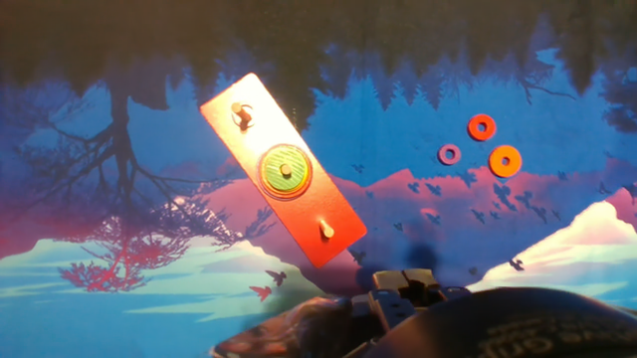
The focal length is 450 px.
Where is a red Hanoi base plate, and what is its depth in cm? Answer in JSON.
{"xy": [249, 120], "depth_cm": 40.5}
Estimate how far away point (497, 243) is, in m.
0.432
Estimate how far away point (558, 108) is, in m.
0.438
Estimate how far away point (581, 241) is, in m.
0.439
